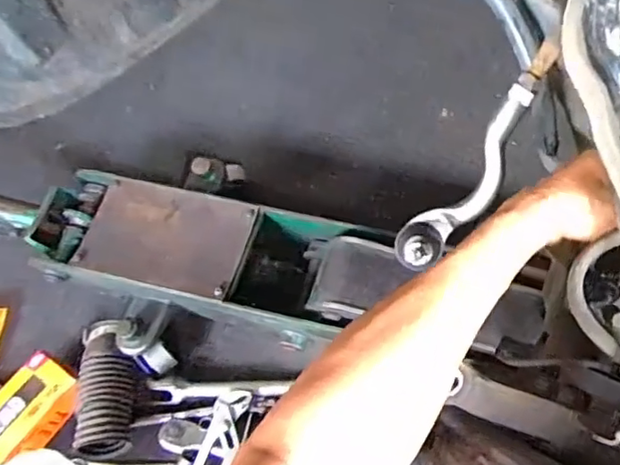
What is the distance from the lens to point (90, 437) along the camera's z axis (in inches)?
34.02

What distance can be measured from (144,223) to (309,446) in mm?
619

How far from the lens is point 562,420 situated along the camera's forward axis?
0.384 m

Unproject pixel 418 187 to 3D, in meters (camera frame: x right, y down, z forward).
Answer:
(0.214, -0.087, 1.117)

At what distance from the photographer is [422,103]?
109.7cm

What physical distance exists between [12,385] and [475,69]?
34.80 inches

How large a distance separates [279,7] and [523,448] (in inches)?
38.17

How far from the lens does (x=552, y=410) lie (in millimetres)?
388

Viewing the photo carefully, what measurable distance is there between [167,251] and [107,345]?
15.8 centimetres

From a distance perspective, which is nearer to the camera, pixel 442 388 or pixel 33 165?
pixel 442 388

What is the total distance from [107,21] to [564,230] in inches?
14.90

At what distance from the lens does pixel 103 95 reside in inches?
43.35

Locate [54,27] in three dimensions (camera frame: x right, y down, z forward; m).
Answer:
(-0.168, -0.141, 0.443)

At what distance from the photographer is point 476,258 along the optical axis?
1.286ft

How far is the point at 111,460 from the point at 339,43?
79.8cm

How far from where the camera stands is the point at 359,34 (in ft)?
3.723

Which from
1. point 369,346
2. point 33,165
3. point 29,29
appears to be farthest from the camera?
point 33,165

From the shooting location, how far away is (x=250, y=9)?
3.772 feet

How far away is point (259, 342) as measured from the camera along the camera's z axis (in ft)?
2.987

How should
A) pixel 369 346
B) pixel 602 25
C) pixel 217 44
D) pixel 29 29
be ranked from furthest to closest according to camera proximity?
pixel 217 44 → pixel 29 29 → pixel 369 346 → pixel 602 25

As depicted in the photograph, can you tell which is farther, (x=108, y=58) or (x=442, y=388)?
(x=108, y=58)

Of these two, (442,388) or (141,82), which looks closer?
(442,388)

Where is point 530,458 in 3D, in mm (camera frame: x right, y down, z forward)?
(153, 156, 388)
